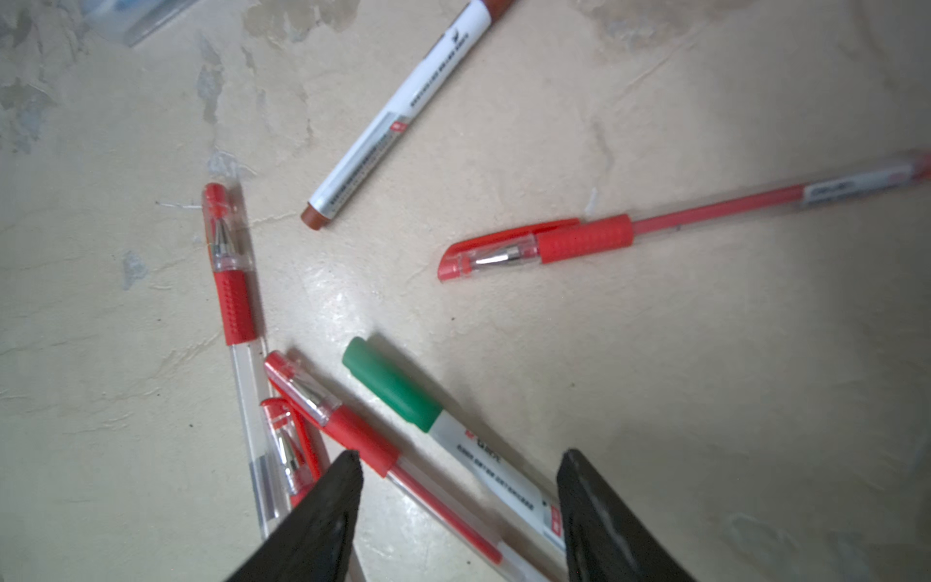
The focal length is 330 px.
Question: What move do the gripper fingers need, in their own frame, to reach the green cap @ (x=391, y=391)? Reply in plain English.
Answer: 27 millimetres to the left, 1 millimetre up and 31 millimetres forward.

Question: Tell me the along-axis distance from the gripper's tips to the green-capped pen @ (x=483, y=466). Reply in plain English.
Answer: 18 millimetres more.

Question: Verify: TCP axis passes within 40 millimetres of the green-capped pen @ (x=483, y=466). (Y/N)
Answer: Y

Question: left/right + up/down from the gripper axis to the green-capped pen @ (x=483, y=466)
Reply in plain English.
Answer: In the gripper's own frame, pointing the fingers straight at the green-capped pen @ (x=483, y=466) calls for a shift of 8 millimetres to the right and 21 millimetres down.

